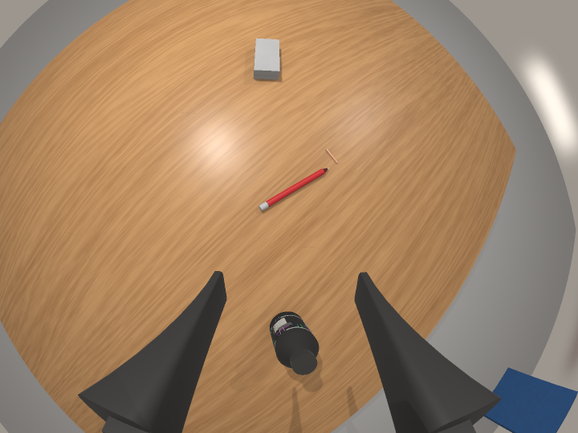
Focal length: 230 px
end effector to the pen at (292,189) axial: 27.4 centimetres
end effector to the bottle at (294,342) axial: 10.6 centimetres
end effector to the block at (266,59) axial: 35.3 centimetres
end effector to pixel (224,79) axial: 35.0 centimetres
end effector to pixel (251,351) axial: 16.3 centimetres
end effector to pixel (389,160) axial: 34.5 centimetres
